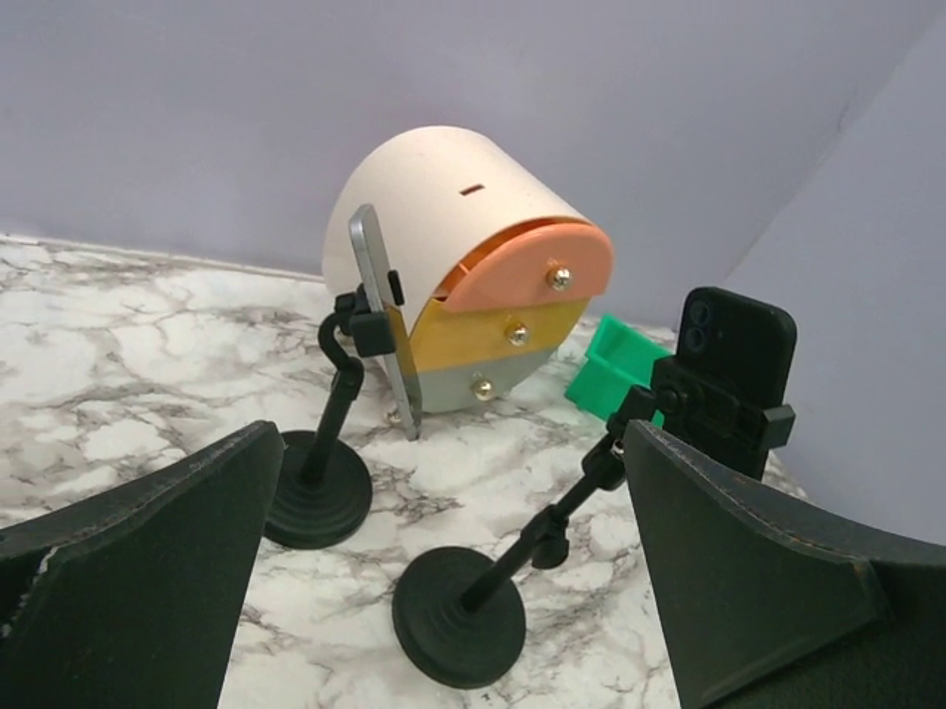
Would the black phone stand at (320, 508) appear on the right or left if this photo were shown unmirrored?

Left

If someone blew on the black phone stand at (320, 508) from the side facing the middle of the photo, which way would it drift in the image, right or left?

Left

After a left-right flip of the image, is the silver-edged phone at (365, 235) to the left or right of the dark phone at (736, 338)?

Right

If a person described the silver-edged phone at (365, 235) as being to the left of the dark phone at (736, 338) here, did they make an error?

No

